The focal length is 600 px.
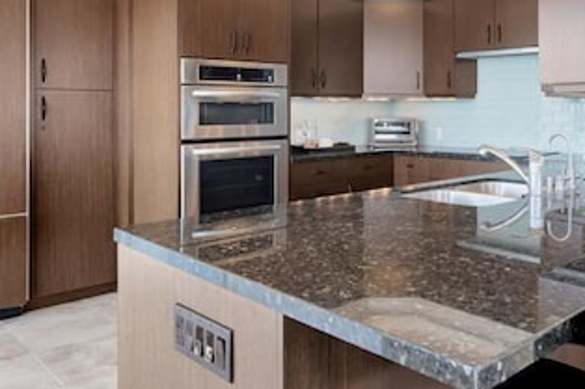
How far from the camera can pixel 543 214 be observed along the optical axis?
1.88 metres

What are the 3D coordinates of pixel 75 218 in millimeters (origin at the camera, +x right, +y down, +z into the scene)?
(-1377, 130, 4207)

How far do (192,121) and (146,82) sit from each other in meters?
0.47

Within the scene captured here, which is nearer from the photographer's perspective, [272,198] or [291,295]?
[291,295]

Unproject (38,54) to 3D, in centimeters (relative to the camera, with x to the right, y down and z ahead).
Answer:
(-156, -89, 392)

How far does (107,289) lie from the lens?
4.50 meters

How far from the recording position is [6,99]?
3.83 meters

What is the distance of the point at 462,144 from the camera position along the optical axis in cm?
532

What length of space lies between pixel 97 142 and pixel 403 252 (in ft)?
10.6

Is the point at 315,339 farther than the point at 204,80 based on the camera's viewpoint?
No

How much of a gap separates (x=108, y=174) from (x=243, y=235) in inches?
113

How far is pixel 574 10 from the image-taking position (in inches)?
103

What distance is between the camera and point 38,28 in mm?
3899

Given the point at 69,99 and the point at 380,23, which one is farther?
the point at 380,23

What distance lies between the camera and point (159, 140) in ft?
12.7

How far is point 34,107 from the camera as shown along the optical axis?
13.0 feet

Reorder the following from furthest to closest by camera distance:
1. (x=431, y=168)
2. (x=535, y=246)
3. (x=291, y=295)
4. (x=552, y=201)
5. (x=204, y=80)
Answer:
(x=431, y=168)
(x=204, y=80)
(x=552, y=201)
(x=535, y=246)
(x=291, y=295)

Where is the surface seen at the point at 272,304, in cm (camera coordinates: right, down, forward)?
(-3, 20, 116)

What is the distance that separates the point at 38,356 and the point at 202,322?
2352 mm

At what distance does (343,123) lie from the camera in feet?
18.1

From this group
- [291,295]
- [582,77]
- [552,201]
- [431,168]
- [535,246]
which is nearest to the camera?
[291,295]

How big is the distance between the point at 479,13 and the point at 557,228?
3.38 m

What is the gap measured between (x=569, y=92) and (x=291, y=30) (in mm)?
2385
